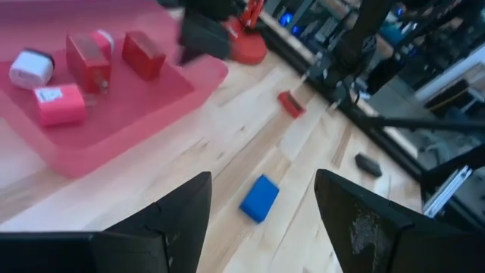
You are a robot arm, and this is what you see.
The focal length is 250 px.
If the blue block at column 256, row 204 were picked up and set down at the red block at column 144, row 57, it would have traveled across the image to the left.
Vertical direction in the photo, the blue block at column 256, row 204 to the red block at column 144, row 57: up.
